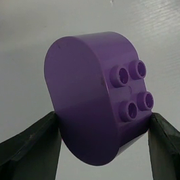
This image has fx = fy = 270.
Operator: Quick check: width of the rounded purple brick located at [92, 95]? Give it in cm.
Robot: 4.8 cm
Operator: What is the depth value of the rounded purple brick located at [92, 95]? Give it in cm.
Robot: 12.1 cm
